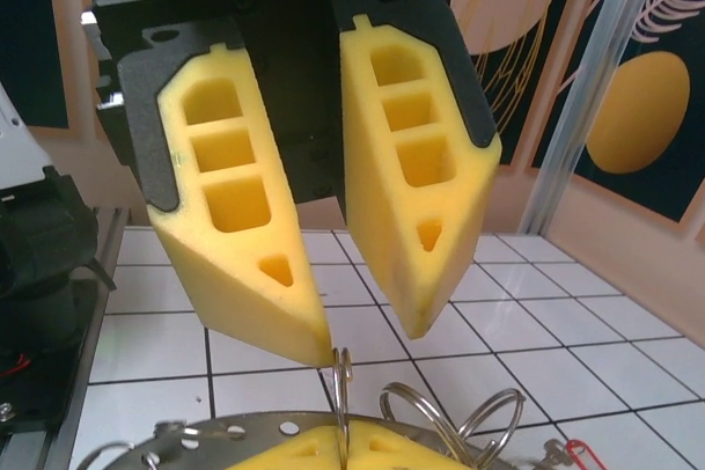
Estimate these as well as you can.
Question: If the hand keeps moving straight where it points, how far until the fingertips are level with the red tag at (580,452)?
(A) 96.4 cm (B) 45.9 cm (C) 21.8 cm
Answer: (C)

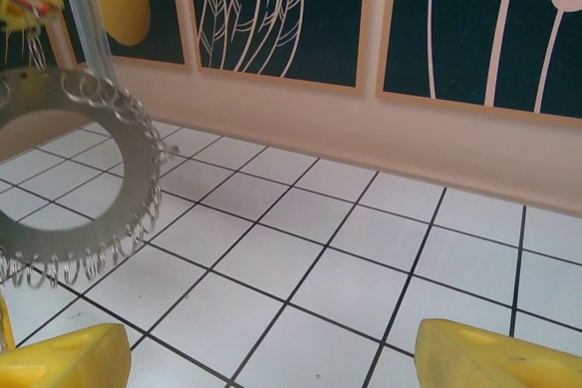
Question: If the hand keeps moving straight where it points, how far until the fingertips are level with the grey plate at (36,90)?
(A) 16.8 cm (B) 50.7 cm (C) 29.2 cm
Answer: (A)

